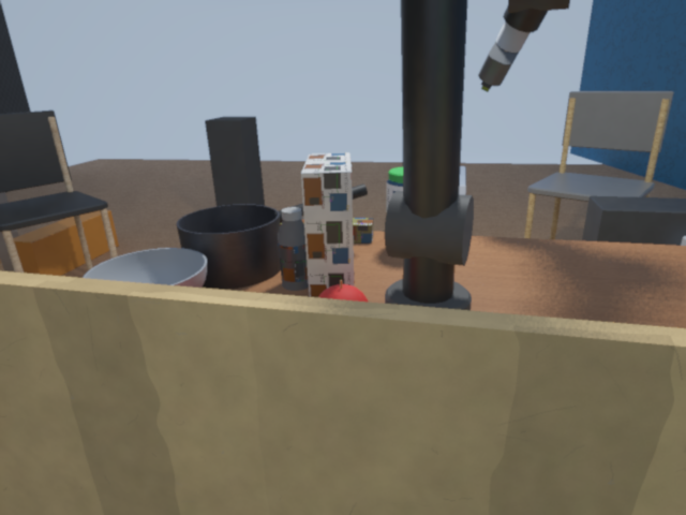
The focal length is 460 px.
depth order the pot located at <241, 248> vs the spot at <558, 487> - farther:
the pot located at <241, 248>
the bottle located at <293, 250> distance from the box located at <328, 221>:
12.1 cm
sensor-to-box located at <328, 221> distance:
60.0 cm
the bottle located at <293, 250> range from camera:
70.1 cm
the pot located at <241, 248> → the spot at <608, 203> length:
145.0 cm
